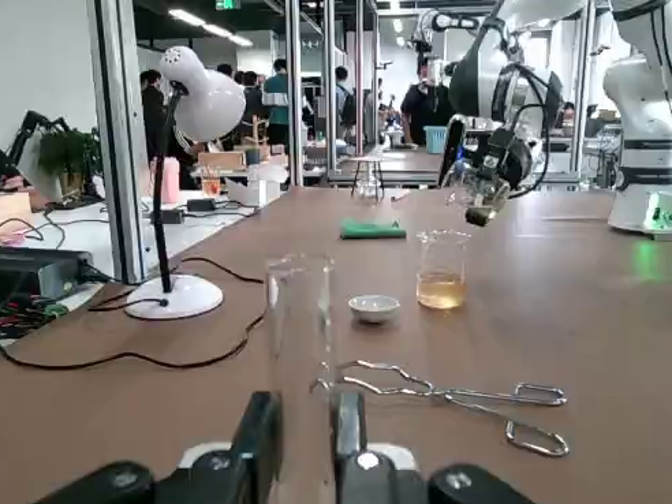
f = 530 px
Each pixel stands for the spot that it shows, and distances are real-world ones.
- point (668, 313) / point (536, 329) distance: 20.4 cm
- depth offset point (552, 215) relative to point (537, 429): 96.1 cm
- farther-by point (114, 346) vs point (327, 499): 48.9 cm
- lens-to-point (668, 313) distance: 71.3 cm
